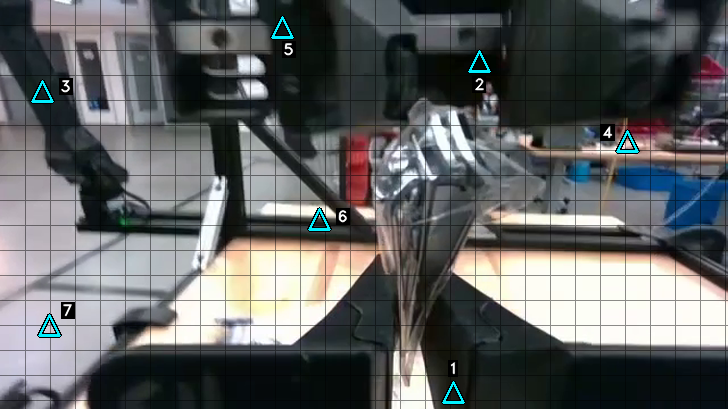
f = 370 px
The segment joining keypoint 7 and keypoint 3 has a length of 172 cm.
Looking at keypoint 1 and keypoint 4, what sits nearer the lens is keypoint 1.
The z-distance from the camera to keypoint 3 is 53 cm.
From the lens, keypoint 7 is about 171 cm away.
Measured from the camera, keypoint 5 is 11 cm away.
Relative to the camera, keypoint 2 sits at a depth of 12 cm.
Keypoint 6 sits 67 cm from the camera.
